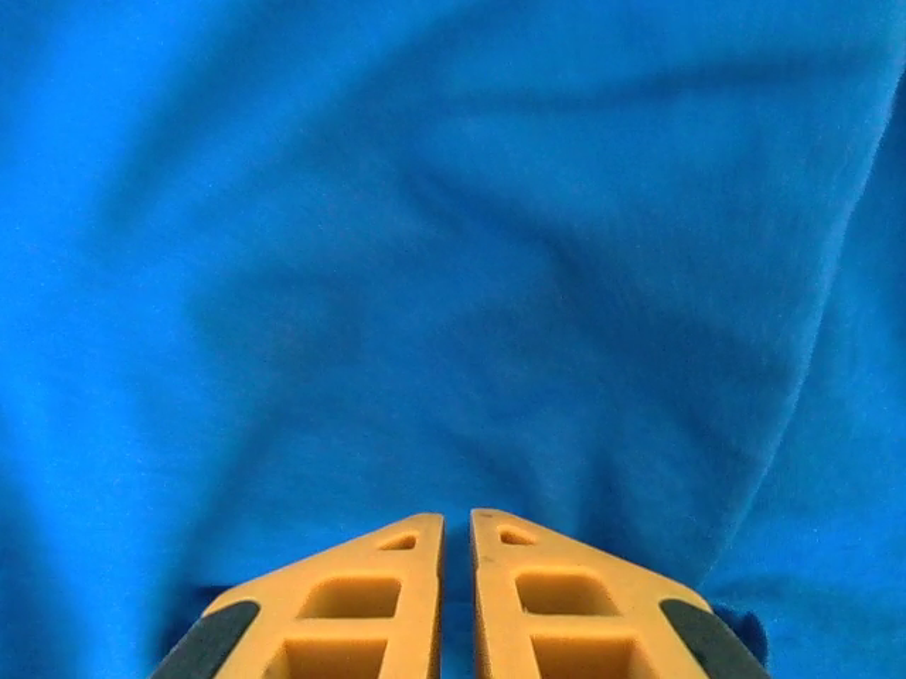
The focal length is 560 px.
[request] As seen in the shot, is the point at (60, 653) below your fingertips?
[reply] Yes.
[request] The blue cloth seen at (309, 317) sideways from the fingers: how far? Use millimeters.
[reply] Looks like 27 millimetres to the left.
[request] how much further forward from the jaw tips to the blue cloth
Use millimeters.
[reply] Close to 26 millimetres.
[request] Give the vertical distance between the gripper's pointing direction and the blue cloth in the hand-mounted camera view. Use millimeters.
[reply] 30 millimetres up relative to the gripper axis.
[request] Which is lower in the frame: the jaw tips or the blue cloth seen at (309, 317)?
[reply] In the frame, the jaw tips appear lower than the blue cloth seen at (309, 317).
